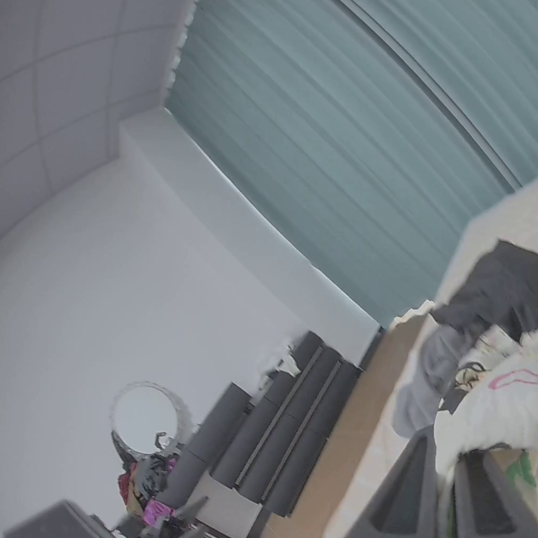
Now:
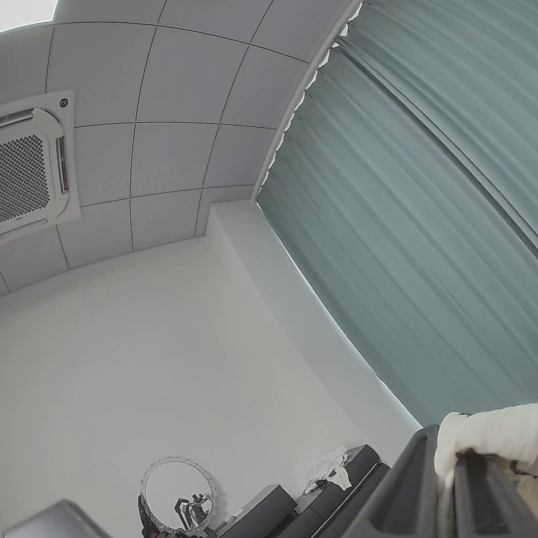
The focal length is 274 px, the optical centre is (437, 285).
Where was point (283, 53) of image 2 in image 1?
out of view
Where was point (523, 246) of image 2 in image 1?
[438, 111]
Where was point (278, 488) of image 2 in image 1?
[232, 385]
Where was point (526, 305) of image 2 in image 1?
[444, 172]
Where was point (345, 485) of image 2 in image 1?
[293, 371]
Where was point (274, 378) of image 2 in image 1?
[210, 283]
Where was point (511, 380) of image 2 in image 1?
[436, 250]
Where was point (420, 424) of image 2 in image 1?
[358, 305]
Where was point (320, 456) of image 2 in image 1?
[268, 349]
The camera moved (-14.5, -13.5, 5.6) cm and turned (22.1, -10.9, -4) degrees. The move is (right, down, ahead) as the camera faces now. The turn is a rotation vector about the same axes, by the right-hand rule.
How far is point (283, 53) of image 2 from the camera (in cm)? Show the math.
Same point in image 1: out of view, so can't triangulate
Estimated depth ≈ 136.0 cm
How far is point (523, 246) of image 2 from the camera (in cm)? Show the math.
Same point in image 1: (438, 111)
Lens distortion: too large to triangulate
Estimated depth ≈ 139.6 cm
